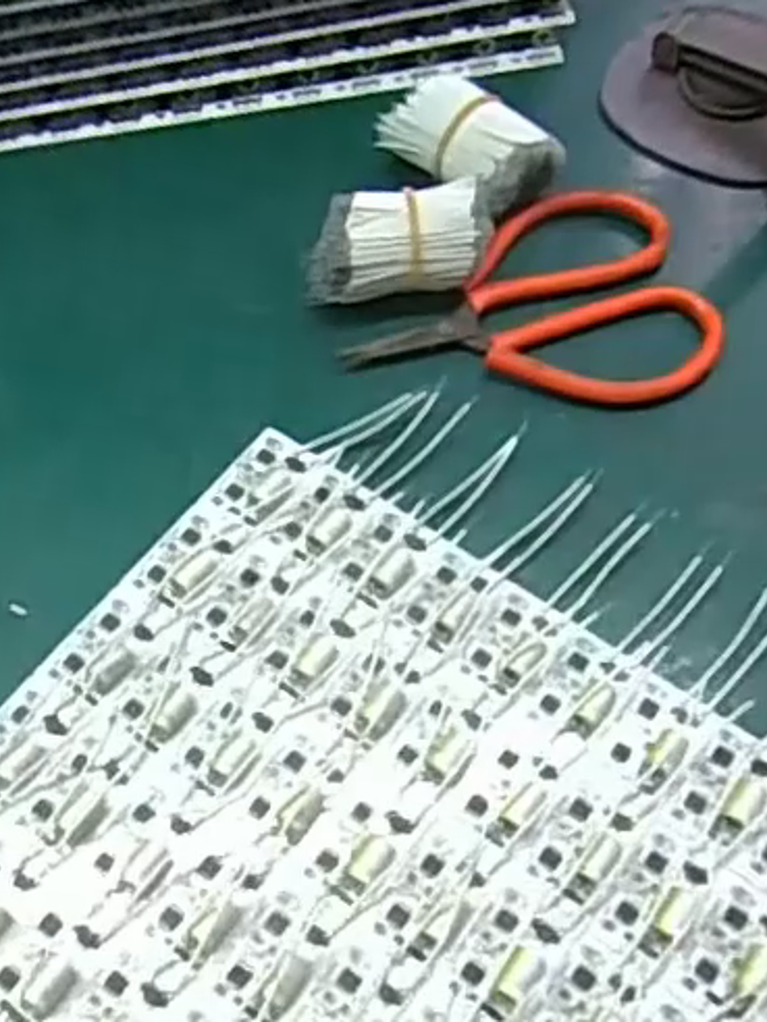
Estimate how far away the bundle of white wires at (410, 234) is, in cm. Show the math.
Opposite edges: (309, 254), (492, 232)
Actual size ≈ 5.9 cm
Apparent size = sqrt((492 - 309)^2 + (254 - 232)^2) = 184 px
Focal length ≈ 1210 px
Depth = focal length * actual size / apparent size = 1210 * 5.9 / 184 = 38.8 cm
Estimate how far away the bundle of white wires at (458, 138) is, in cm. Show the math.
Opposite edges: (402, 97), (545, 189)
Actual size ≈ 5.7 cm
Apparent size = sqrt((545 - 402)^2 + (189 - 97)^2) = 170 px
Depth = focal length * actual size / apparent size = 1210 * 5.7 / 170 = 40.6 cm
